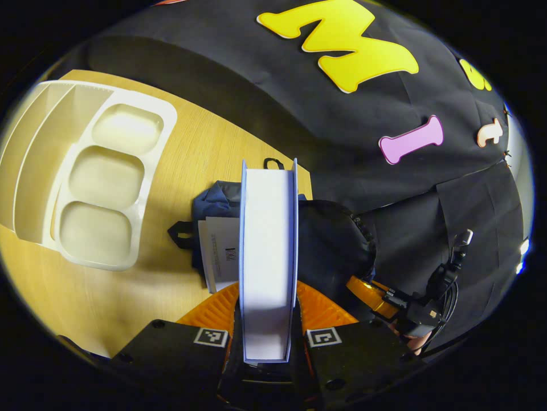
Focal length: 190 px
the spot at (217, 91) distance to camera ... 0.369 m
measured depth of the spot at (305, 166) ... 0.732 m
distance from camera to the spot at (269, 339) ... 0.100 m
range to the spot at (197, 164) ... 0.389 m
greater camera distance (the spot at (285, 126), the spot at (167, 99)) ... The spot at (285, 126)
